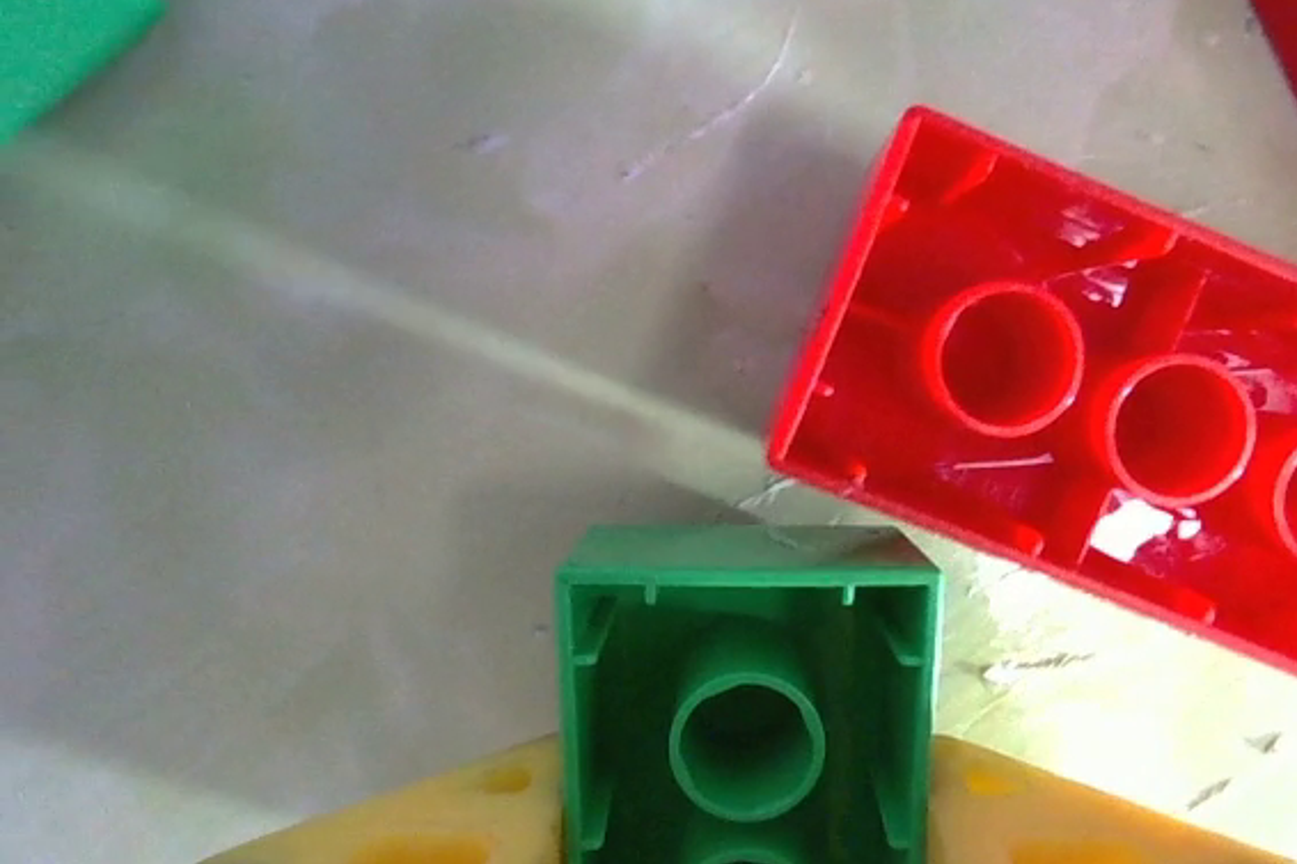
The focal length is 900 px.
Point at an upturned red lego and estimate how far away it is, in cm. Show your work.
Pixel: (1135, 425)
Edges: (1103, 595), (1244, 249)
Size in the image = √((1244 - 1103)² + (595 - 249)²) = 374 px
Real size ≈ 3.2 cm
Depth = focal length × real size / size in the image = 900 × 3.2 / 374 = 7.7 cm
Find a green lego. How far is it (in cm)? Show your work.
Pixel: (750, 656)
Edges: (562, 762), (929, 762)
Size in the image = 929 - 562 = 367 px
Real size ≈ 3.0 cm
Depth = focal length × real size / size in the image = 900 × 3.0 / 367 = 7.4 cm
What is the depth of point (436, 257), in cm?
9.6
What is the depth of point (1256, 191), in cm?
9.5
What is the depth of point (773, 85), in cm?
9.4
